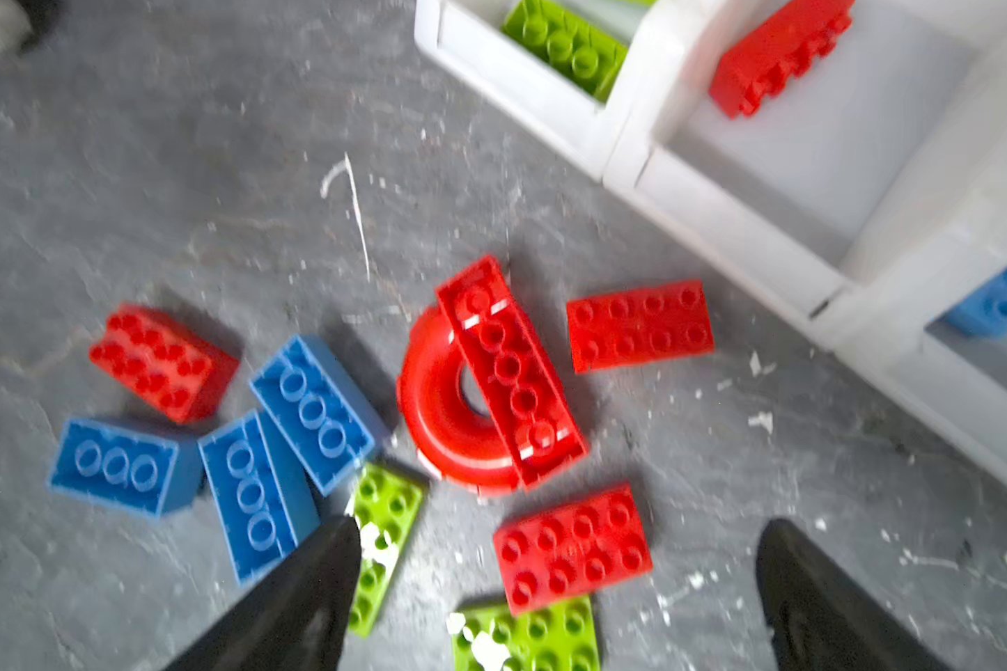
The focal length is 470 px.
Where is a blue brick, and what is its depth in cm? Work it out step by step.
Pixel: (335, 432)
Edges: (275, 356), (358, 465)
Apparent size = √((358 - 275)² + (465 - 356)²) = 137 px
Actual size ≈ 6.5 cm
Depth = focal length · actual size / apparent size = 470 · 6.5 / 137 = 22.3 cm
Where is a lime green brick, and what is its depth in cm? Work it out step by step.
Pixel: (535, 649)
Edges: (453, 651), (596, 640)
Apparent size = √((596 - 453)² + (651 - 640)²) = 143 px
Actual size ≈ 6.2 cm
Depth = focal length · actual size / apparent size = 470 · 6.2 / 143 = 20.4 cm
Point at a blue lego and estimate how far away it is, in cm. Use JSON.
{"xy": [122, 467], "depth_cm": 23.1}
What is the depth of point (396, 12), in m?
0.280
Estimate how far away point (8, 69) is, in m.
0.307
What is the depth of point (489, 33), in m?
0.219
